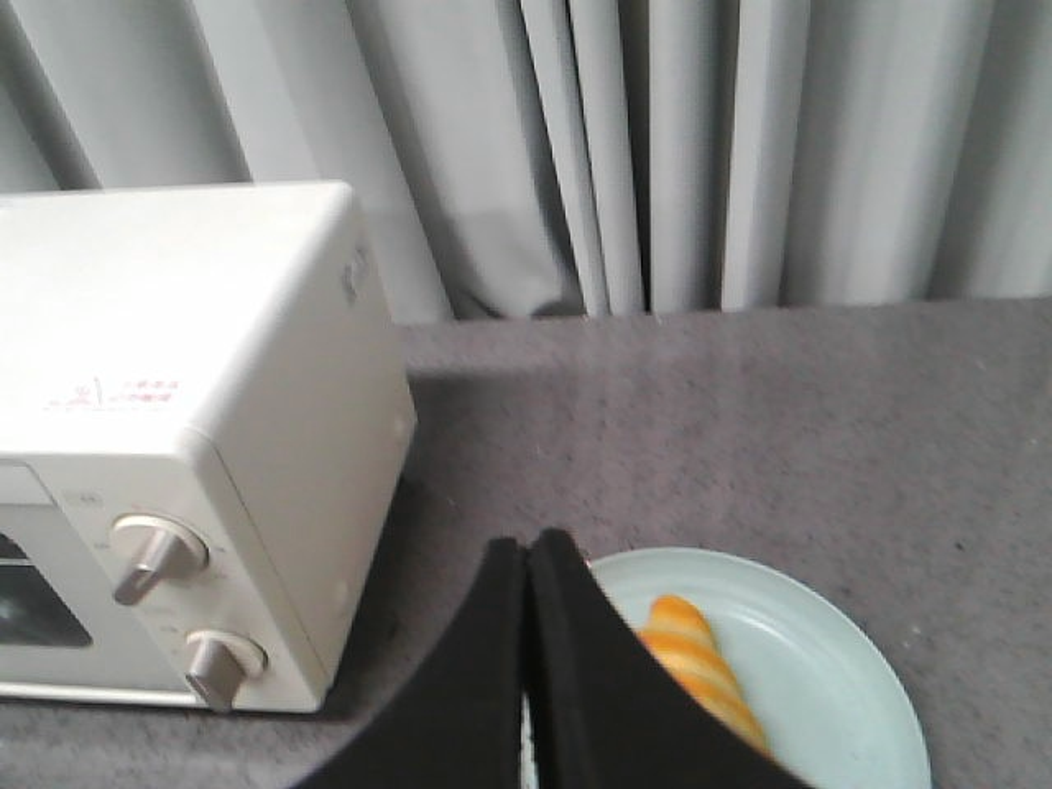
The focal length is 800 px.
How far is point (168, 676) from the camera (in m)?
0.387
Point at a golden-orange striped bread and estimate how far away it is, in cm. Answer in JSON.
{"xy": [678, 636], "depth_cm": 39.7}
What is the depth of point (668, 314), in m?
0.662
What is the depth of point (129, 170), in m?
0.630
